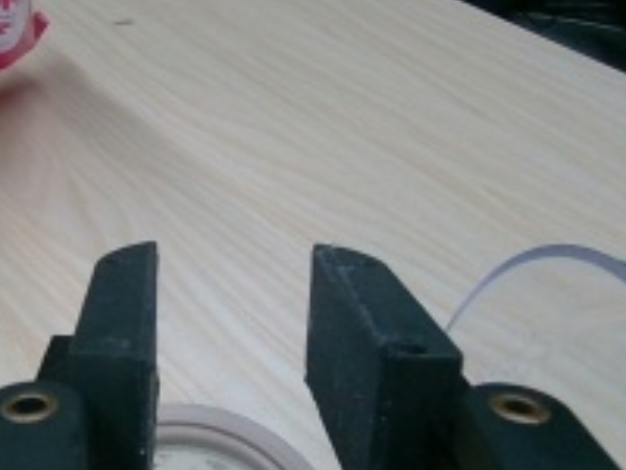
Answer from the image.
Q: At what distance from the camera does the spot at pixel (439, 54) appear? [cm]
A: 48.9 centimetres
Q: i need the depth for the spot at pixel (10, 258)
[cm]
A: 31.1 centimetres
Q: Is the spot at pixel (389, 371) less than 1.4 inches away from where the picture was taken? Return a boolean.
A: false
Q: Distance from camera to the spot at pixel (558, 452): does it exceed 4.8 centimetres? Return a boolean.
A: true
